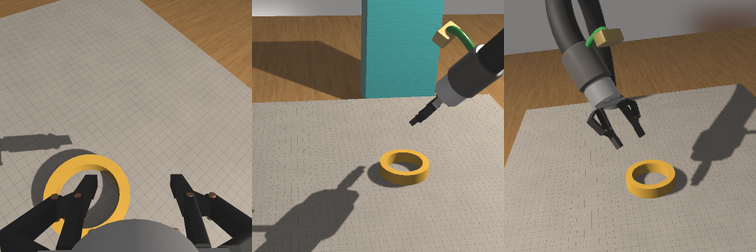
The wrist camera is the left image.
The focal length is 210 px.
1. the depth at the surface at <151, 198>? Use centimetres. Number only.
28.7
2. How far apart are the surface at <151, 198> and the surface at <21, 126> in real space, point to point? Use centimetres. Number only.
21.5
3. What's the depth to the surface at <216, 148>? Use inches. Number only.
13.3
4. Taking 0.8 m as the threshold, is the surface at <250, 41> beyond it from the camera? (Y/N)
Y
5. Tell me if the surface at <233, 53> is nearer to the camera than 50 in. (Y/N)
N
